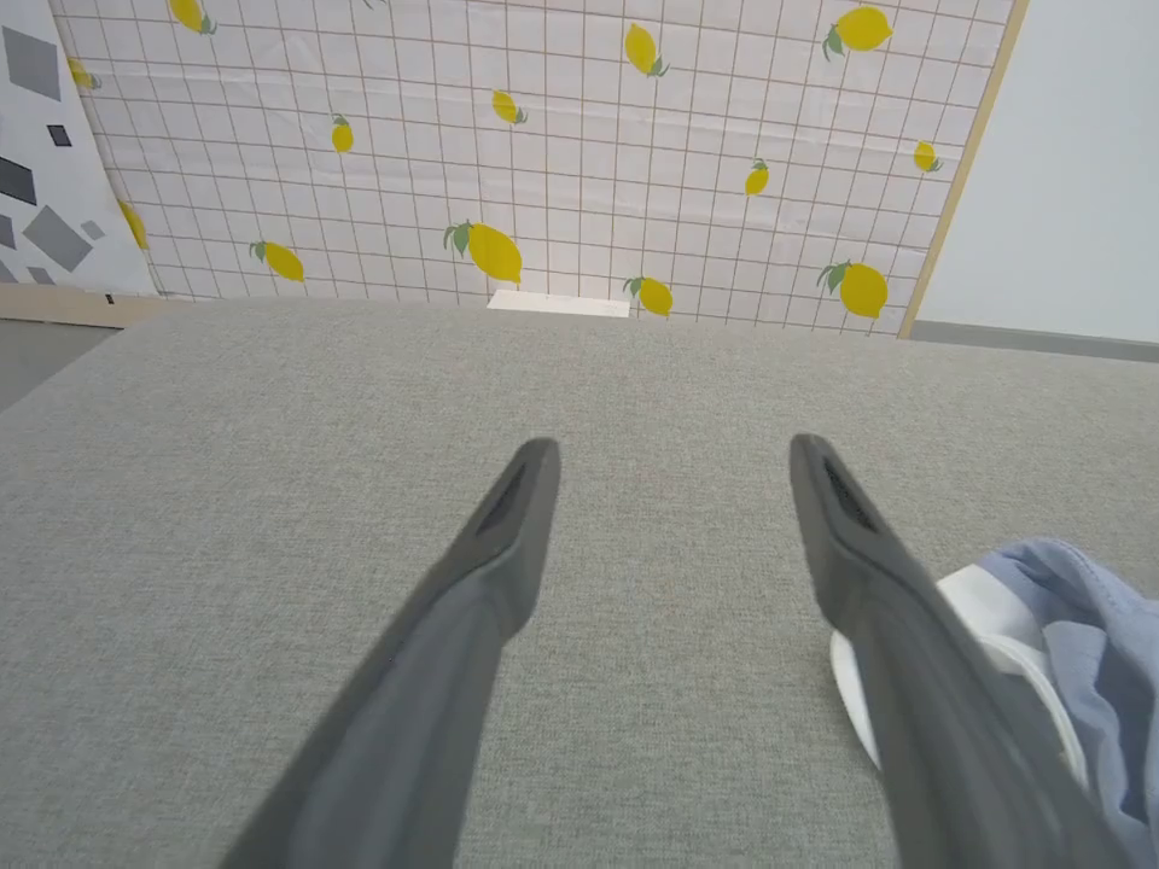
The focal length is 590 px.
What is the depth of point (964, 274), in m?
1.105
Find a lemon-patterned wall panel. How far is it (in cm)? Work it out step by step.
Location: (548, 156)
Edges: (105, 167), (959, 167)
Size in pixels = 959 - 105 = 854 px
Real size ≈ 125.5 cm
Distance from the camera = focal length × real size / size in pixels = 590 × 125.5 / 854 = 86.7 cm
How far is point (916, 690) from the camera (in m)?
0.063
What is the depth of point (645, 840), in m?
0.171
